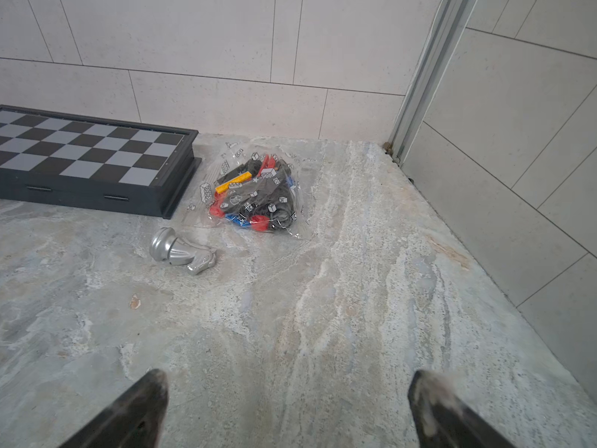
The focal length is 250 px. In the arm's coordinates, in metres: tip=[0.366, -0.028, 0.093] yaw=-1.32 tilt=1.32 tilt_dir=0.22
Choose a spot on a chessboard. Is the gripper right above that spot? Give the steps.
Chessboard: at (54, 155)
Spot straight below the gripper: (266, 445)
Gap right in the picture ~ -0.230 m
Gap up in the picture ~ 0.216 m
Picture right, in the arm's axes = (cos(yaw), sin(yaw)) = (cos(-1.32), sin(-1.32)) = (0.248, -0.969)
Picture up, in the arm's axes = (-sin(yaw), cos(yaw)) = (0.969, 0.248)
Move = gap right * picture right + gap up * picture up = -0.230 * (0.248, -0.969) + 0.216 * (0.969, 0.248) = (0.152, 0.276) m
Goal = tip + move = (0.366, -0.028) + (0.152, 0.276) = (0.518, 0.248) m
Length of the move = sqrt(0.152**2 + 0.276**2) = 0.315 m
Lined up (within 0.02 m)? 0.315 >= 0.02, so no
